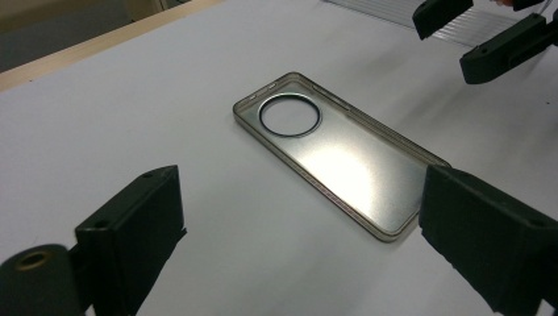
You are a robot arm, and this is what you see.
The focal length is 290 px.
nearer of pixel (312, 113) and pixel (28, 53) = pixel (312, 113)
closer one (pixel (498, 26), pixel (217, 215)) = pixel (217, 215)
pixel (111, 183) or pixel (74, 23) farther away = pixel (74, 23)
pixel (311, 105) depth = 263 mm
